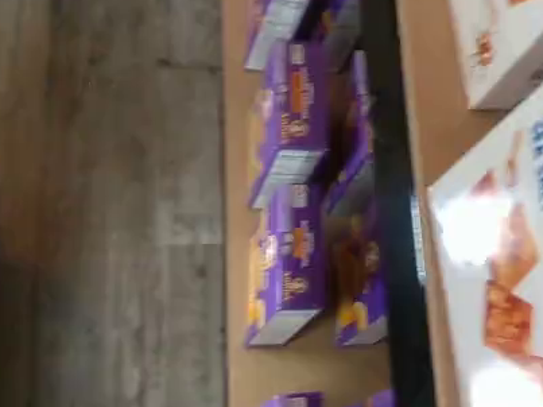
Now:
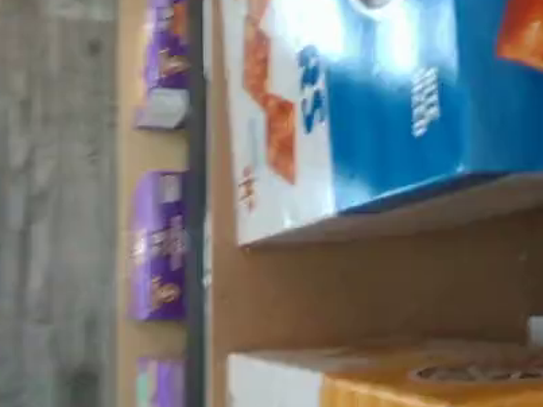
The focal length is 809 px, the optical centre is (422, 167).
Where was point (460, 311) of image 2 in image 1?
out of view
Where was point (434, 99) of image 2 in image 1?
out of view
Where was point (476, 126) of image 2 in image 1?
out of view
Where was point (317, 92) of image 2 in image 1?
out of view
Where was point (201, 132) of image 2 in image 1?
[417, 378]
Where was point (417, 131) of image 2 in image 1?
out of view
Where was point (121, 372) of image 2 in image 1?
out of view
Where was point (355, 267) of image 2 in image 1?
out of view
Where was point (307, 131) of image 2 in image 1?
out of view
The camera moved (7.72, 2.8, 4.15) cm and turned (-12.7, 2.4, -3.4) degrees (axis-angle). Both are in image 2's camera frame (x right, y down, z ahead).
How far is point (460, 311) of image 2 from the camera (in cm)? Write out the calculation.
Same point in image 1: out of view, so can't triangulate
Depth ≈ 37.3 cm
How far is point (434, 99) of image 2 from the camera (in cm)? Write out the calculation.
Same point in image 1: out of view, so can't triangulate
Depth ≈ 15.8 cm
